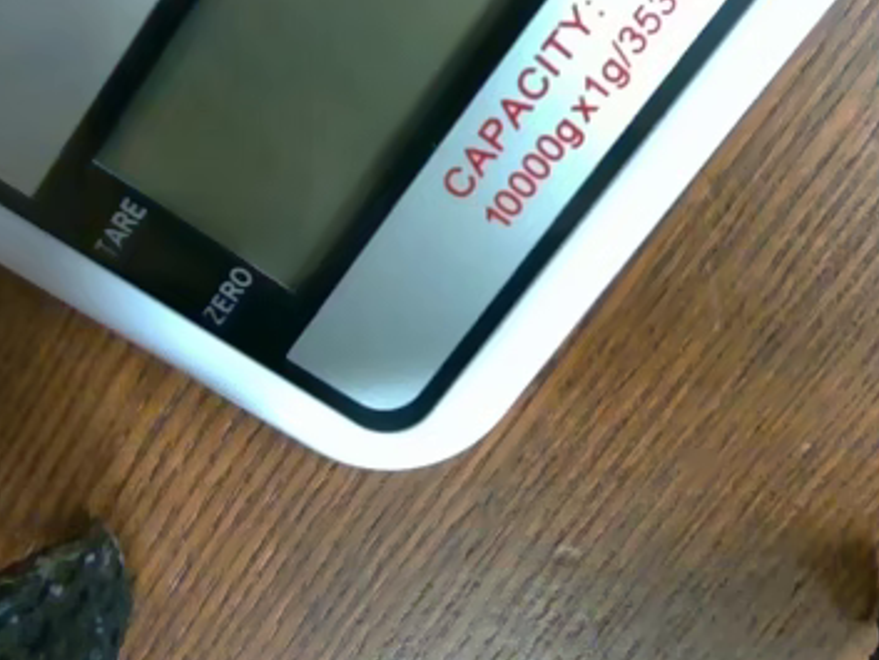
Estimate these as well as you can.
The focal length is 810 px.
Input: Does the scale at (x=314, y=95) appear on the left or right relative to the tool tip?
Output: left
